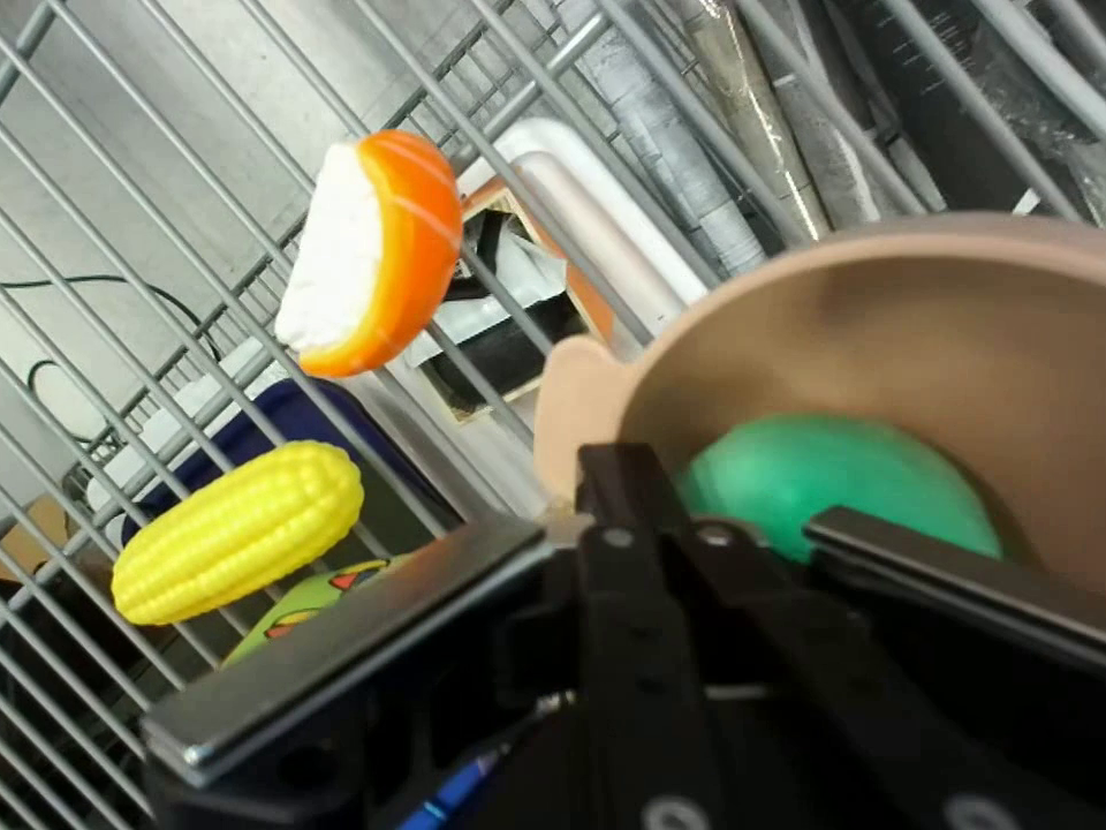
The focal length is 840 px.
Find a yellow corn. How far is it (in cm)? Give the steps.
Pixel: (255, 526)
Opposite edges: (208, 485), (263, 586)
Apparent span = √((263 − 208)² + (586 − 485)²) = 115 px
Real span ≈ 3.0 cm
Depth = focal length × real span ÷ apparent span = 840 × 3.0 ÷ 115 = 21.9 cm
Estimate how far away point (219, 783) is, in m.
0.080
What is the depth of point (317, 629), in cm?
10.3
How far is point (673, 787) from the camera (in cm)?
7.0
